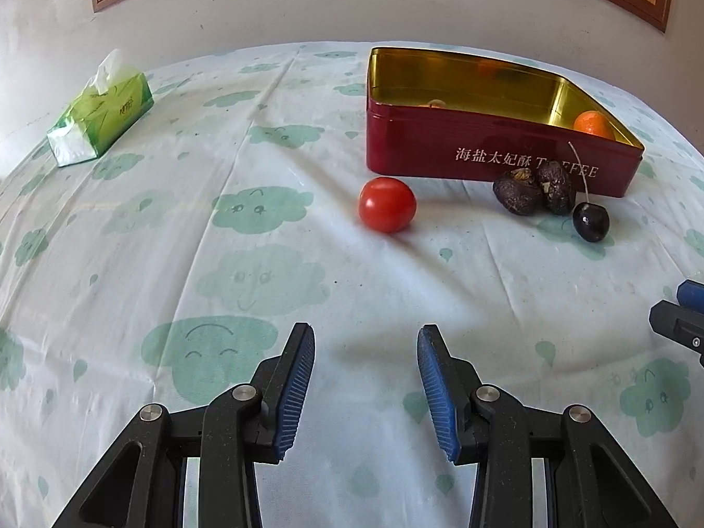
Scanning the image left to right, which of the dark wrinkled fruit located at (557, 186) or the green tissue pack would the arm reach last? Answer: the dark wrinkled fruit
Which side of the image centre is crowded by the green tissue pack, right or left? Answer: left
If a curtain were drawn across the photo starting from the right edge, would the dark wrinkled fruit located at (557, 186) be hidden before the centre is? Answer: yes
